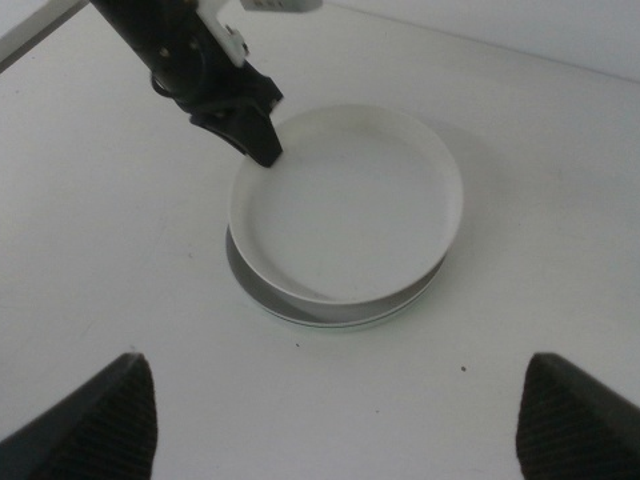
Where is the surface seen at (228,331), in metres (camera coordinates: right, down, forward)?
(-0.073, 0.073, 0.481)

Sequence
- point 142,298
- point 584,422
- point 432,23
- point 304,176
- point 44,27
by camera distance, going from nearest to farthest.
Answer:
point 584,422
point 142,298
point 304,176
point 432,23
point 44,27

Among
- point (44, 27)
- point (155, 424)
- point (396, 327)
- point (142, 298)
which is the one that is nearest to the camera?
point (155, 424)

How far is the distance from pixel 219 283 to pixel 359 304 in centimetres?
12.3

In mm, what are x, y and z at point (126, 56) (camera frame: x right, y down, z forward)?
(-225, -212, 696)

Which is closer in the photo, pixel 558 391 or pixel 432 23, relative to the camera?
pixel 558 391

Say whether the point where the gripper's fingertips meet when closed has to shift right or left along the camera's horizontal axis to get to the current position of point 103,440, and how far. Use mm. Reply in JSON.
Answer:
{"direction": "left", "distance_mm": 37}

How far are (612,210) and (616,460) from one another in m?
0.47

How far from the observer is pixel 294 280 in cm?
49.4

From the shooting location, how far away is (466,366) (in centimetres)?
44.1

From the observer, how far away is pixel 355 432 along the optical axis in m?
0.42

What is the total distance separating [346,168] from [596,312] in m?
0.24

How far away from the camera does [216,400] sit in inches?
17.68

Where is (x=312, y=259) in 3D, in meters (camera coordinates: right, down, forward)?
(-0.006, 0.016, 0.504)

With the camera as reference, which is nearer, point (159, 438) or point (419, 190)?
point (159, 438)

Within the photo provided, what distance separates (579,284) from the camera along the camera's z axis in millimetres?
469

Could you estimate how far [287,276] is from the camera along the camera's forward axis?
0.50 meters

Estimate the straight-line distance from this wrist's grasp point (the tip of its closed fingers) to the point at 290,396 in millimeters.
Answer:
337

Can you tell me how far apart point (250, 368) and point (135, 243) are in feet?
0.56

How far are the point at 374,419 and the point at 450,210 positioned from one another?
181 mm

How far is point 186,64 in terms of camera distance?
399 millimetres

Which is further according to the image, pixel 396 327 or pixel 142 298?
pixel 142 298

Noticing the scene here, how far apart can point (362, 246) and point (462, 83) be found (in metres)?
0.21

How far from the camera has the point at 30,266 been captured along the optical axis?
0.54 metres

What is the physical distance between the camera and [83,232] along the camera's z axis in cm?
55.7

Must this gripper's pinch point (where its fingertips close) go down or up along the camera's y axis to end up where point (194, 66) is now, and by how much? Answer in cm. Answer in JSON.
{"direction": "up", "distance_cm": 14.8}

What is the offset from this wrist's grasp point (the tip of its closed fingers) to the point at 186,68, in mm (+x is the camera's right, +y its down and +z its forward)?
(-93, -145, 282)
